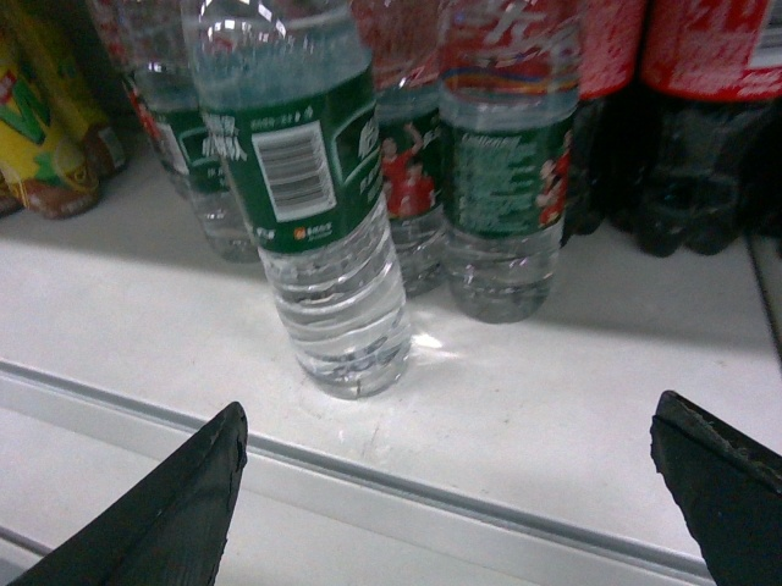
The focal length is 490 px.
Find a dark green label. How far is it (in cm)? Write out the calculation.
Pixel: (506, 177)
Edges: (443, 179), (565, 177)
Span in pixels = √((565 − 443)² + (179 − 177)²) = 122 px
Physical span ≈ 5.6 cm
Distance from the camera = focal length × physical span ÷ span in pixels = 490 × 5.6 ÷ 122 = 22.5 cm
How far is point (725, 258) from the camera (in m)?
0.29
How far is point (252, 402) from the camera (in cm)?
25.7
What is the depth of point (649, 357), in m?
0.25
